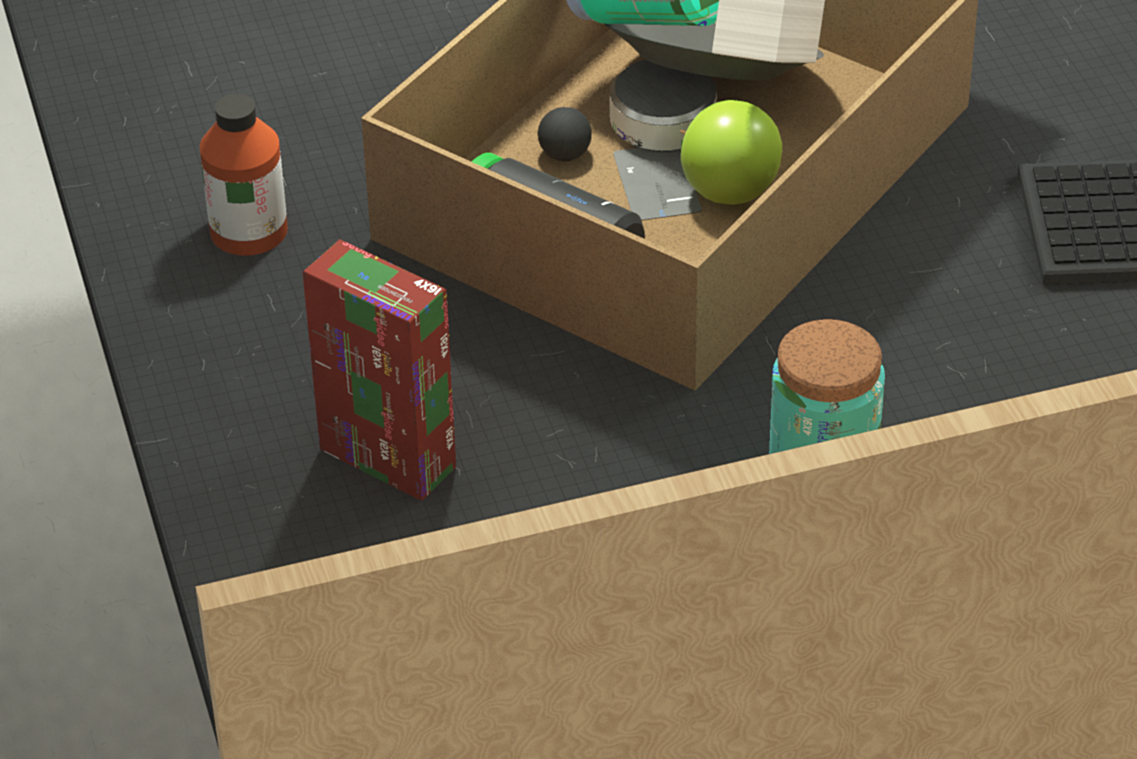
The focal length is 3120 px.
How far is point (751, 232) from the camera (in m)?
2.257
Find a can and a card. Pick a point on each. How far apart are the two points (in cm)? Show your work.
Can: pixel (657, 104), depth ≈ 246.4 cm
Card: pixel (655, 183), depth ≈ 244.9 cm
Gap across the image ≈ 6.3 cm
Depth gap = 246.4 - 244.9 = 1.5 cm
Distance = √(gap across the image² + depth gap²) = √(6.3² + 1.5²) = 6.5 cm
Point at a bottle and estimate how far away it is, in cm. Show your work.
Pixel: (242, 179)
Edges: (203, 178), (281, 170)
Span in the image = √((281 - 203)² + (178 - 170)²) = 78 px
Physical span ≈ 5.9 cm
Depth = focal length · physical span / span in the image = 3120 · 5.9 / 78 = 236.0 cm
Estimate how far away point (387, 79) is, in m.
2.555
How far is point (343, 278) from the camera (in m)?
2.121
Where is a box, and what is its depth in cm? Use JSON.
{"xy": [381, 368], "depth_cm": 213.9}
